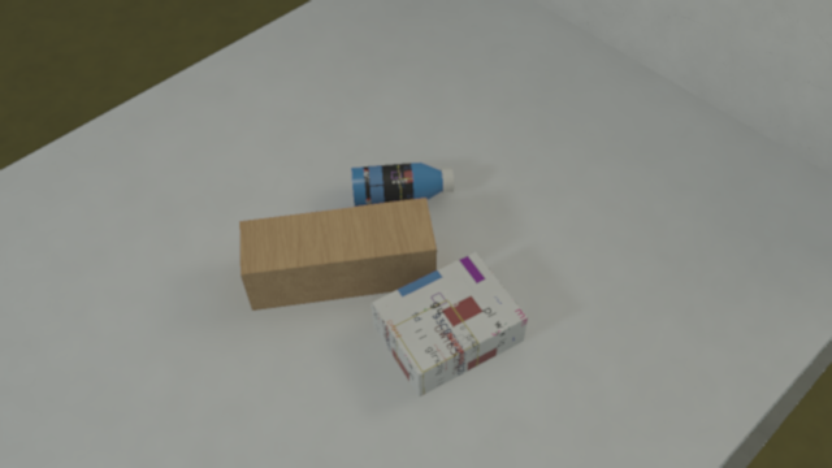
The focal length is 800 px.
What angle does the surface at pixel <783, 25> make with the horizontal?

90°

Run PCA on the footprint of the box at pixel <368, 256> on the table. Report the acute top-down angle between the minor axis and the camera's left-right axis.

83°

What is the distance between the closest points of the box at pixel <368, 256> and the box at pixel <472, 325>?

9 millimetres

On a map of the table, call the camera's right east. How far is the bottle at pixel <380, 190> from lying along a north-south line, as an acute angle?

86°

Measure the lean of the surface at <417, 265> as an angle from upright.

0°

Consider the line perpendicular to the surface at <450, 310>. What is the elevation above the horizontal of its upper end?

90°

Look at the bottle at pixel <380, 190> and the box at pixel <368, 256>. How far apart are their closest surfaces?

40 millimetres

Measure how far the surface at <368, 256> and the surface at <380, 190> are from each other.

128 millimetres

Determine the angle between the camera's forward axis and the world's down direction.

38°

